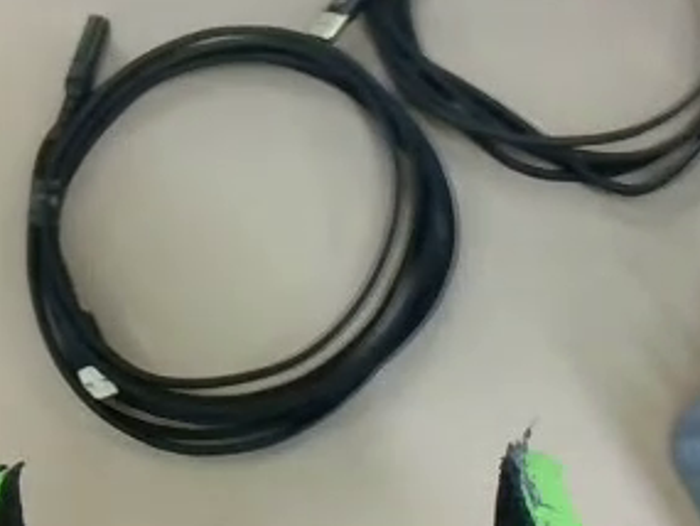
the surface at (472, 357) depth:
33.8 cm
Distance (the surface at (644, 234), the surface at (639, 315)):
3.4 cm
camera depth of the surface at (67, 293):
33.2 cm
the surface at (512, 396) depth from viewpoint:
33.5 cm
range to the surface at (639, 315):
34.3 cm
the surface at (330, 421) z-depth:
33.2 cm
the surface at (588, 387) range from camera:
33.6 cm
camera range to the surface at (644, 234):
35.1 cm
